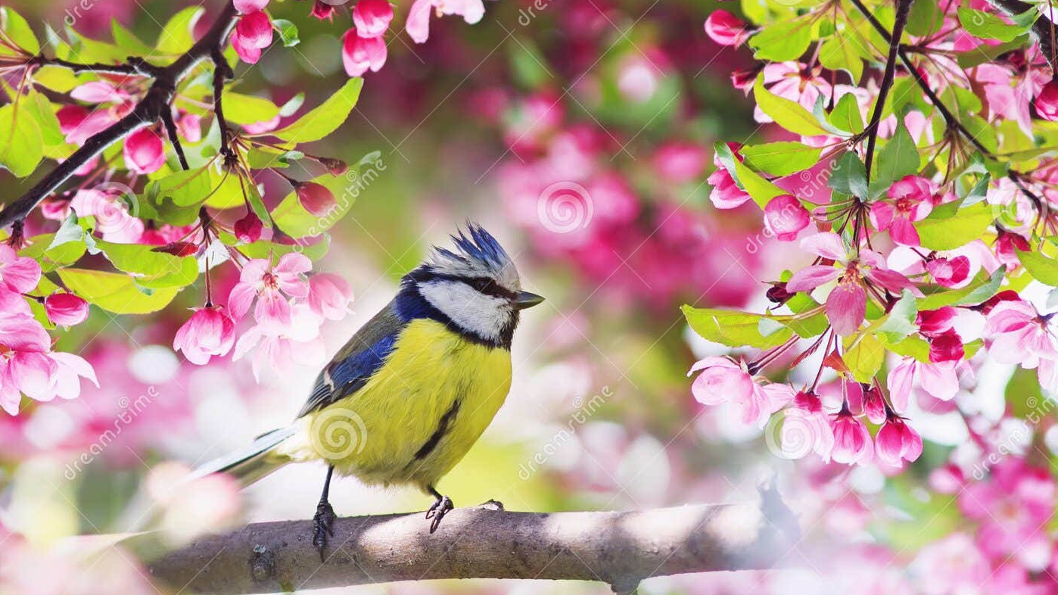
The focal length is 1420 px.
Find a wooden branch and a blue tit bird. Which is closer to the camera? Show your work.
Wooden branch: pixel (484, 549), depth ≈ 36.9 cm
Blue tit bird: pixel (409, 381), depth ≈ 42.5 cm
Comparison: 36.9 < 42.5
Closer: wooden branch
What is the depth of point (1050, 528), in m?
0.45
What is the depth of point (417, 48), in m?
0.47
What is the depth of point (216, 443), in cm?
43.3
